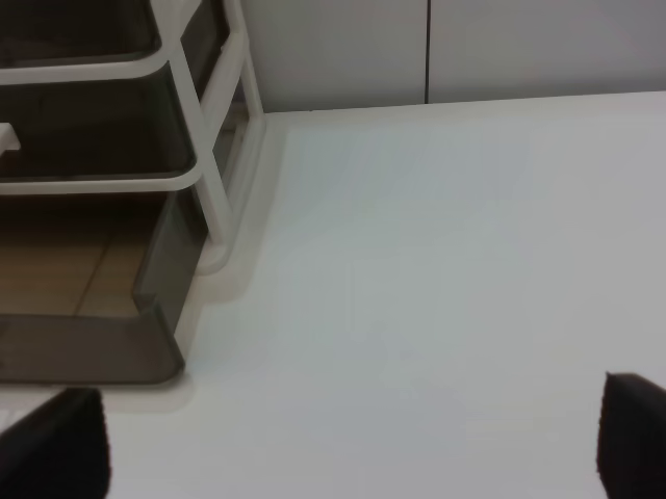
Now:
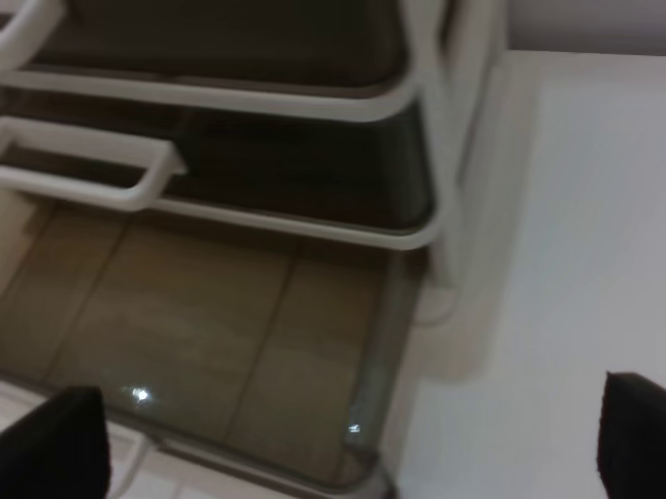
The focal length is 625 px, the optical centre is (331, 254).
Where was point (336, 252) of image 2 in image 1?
[139, 235]
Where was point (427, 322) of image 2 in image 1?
[207, 269]
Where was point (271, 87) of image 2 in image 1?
[74, 60]
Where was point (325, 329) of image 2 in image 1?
[130, 283]
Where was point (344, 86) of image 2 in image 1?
[120, 56]
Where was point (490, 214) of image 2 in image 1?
[252, 206]
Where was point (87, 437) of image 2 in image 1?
on the gripper
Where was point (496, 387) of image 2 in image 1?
[257, 298]
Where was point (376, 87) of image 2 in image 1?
[139, 55]
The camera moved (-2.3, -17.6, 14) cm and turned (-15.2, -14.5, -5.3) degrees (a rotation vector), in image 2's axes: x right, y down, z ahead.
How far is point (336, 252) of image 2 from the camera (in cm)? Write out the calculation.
Match in image 1: (139, 235)
Lens distortion: small
With the camera's turn undone = (139, 235) rotated by (15.2, 14.5, 5.3) degrees = (309, 57)
Disparity in y = 57 - 252 = -195 px
Pixels from centre = 57 - 254 = -197 px
Depth = (focal length * move down - pixels from centre * move ahead) / disparity = (625 * (-17.6) - (-197) * 14) / (-195) = (-11000 - (-2758)) / (-195) = -8242 / (-195) = 42.3 cm
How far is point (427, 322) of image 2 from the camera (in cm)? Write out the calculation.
Match in image 1: (207, 269)
Lens distortion: small
With the camera's turn undone = (207, 269) rotated by (15.2, 14.5, 5.3) degrees = (373, 96)
Disparity in y = 96 - 322 = -226 px
Pixels from centre = 96 - 254 = -158 px
Depth = (focal length * move down - pixels from centre * move ahead) / disparity = (625 * (-17.6) - (-158) * 14) / (-226) = (-11000 - (-2212)) / (-226) = -8788 / (-226) = 38.9 cm
